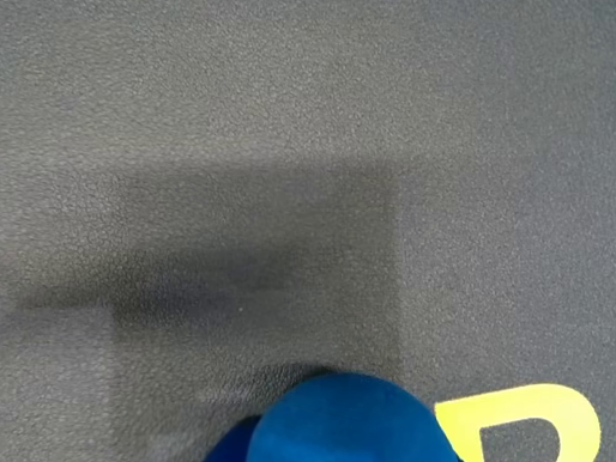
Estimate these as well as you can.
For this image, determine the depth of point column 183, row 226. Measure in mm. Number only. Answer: 101
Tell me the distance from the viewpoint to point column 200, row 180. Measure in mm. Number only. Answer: 103
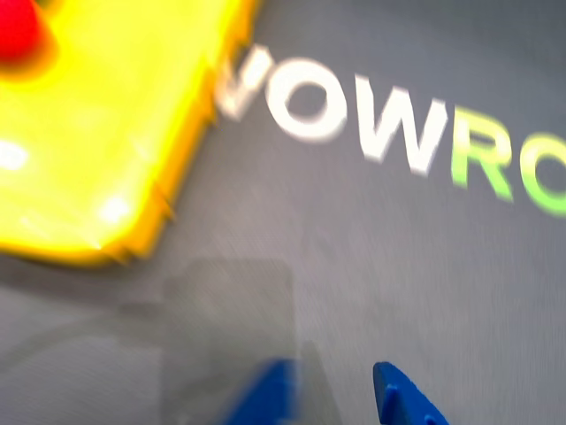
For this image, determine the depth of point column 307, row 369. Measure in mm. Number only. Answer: 124
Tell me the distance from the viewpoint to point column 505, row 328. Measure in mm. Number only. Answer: 135
